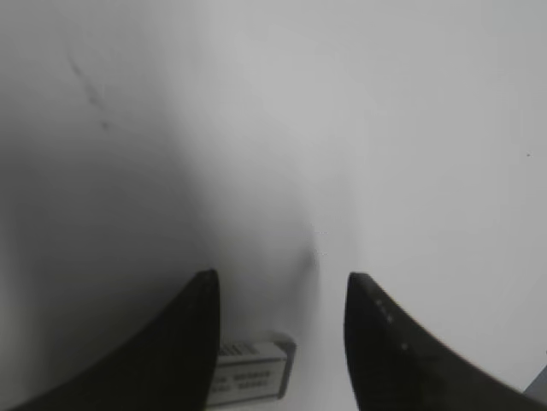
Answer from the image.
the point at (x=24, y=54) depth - 9.0 centimeters
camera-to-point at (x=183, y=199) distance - 11.6 centimeters
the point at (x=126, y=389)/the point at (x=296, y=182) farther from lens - the point at (x=296, y=182)
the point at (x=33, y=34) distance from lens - 9.1 centimeters
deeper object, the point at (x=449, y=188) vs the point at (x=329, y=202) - the point at (x=449, y=188)
